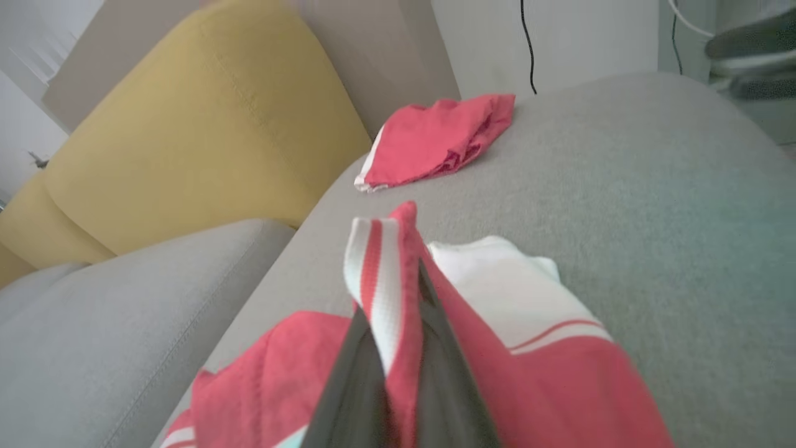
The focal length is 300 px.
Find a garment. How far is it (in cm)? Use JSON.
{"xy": [432, 139], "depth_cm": 34.7}
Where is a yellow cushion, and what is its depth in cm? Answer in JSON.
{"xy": [216, 144], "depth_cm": 56.1}
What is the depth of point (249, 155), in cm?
55.9
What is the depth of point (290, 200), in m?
0.615
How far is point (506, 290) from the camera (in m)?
0.165
